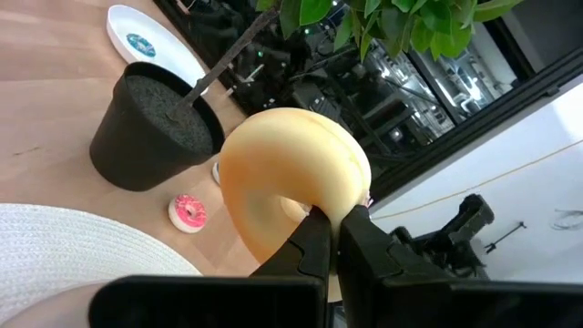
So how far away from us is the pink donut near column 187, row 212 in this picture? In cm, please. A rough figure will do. 35 cm.
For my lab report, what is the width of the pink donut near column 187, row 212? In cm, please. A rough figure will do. 5 cm.
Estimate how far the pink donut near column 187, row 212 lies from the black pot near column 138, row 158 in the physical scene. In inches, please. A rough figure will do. 4 in.
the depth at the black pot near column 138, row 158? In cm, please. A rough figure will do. 29 cm.
